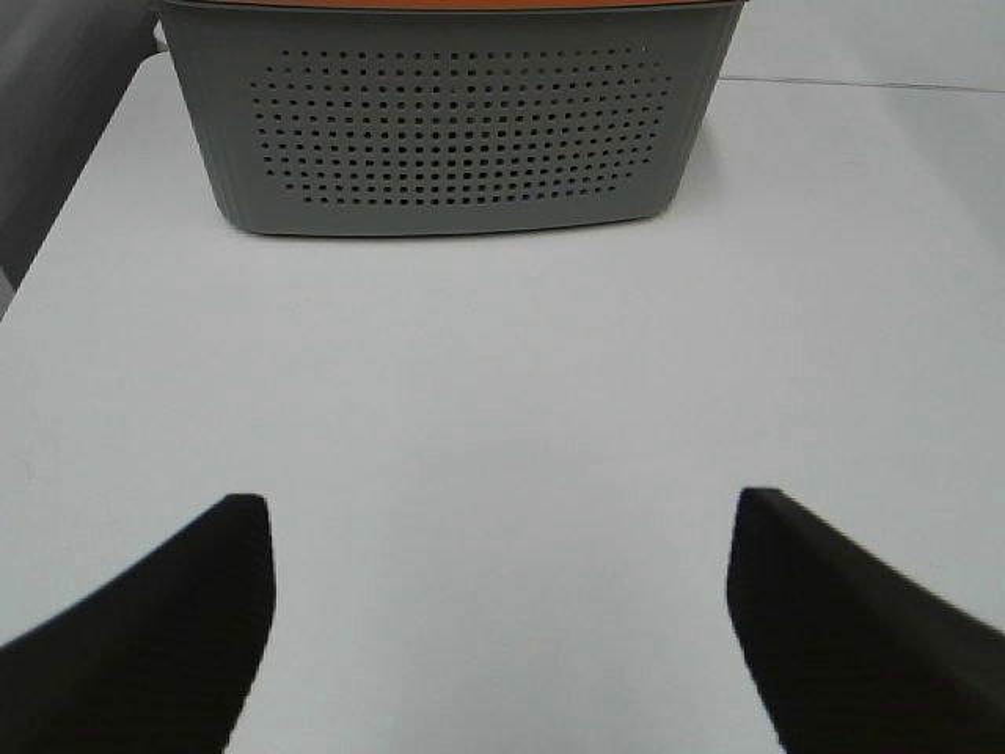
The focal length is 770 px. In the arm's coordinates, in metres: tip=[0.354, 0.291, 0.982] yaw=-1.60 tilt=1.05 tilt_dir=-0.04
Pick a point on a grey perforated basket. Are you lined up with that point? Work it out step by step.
Grey perforated basket: at (448, 142)
Going straight down, the gripper lands: below the picture
Gap right in the picture: about -0.022 m
Gap up in the picture: about 0.348 m
Picture right, in the arm's axes = (cos(yaw), sin(yaw)) = (cos(-1.60), sin(-1.60)) = (-0.029, -1.000)
Picture up, in the arm's axes = (-sin(yaw), cos(yaw)) = (1.000, -0.029)
Move = gap right * picture right + gap up * picture up = -0.022 * (-0.029, -1.000) + 0.348 * (1.000, -0.029) = (0.349, 0.012) m
Goal = tip + move = (0.354, 0.291) + (0.349, 0.012) = (0.703, 0.303) m
Distance to move = sqrt(0.349^2 + 0.012^2) = 0.349 m
Lined up (within 0.02 m)? 0.349 >= 0.02, so no
